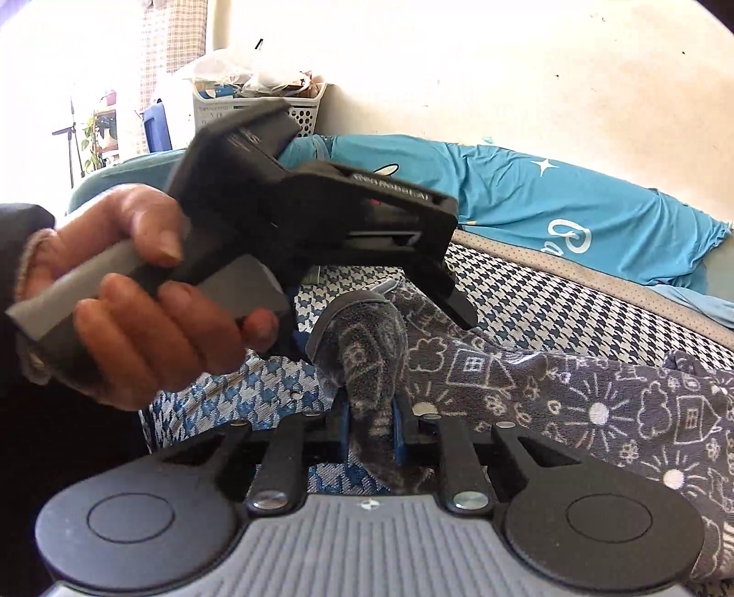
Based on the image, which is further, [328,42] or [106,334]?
[328,42]

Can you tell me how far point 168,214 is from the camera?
0.378ft

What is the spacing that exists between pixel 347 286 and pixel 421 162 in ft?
1.169

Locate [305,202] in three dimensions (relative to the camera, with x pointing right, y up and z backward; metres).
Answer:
(-0.029, 0.052, -0.146)

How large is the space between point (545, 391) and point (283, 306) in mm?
181

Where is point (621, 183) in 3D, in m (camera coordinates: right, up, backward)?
(0.408, 0.219, -0.411)

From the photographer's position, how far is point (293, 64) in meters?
0.836

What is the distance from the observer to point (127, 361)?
0.099 metres

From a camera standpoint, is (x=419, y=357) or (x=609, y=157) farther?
(x=609, y=157)

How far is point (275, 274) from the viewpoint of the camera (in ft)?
0.551

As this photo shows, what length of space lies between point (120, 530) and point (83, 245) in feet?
0.419

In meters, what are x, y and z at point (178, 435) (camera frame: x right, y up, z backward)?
(-0.148, -0.090, -0.227)

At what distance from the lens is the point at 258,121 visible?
153 mm

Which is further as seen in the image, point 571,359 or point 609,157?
point 609,157

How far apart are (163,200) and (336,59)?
907mm

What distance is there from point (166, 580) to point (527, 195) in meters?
0.608

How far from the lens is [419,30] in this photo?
1.859 ft

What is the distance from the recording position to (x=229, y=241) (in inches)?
5.90

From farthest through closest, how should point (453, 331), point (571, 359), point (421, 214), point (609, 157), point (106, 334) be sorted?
point (609, 157) > point (453, 331) > point (571, 359) > point (421, 214) > point (106, 334)

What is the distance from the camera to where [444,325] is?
0.902 ft

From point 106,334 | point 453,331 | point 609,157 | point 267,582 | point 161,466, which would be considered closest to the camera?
point 267,582

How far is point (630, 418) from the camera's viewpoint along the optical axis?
0.180m

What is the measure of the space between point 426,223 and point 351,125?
807mm
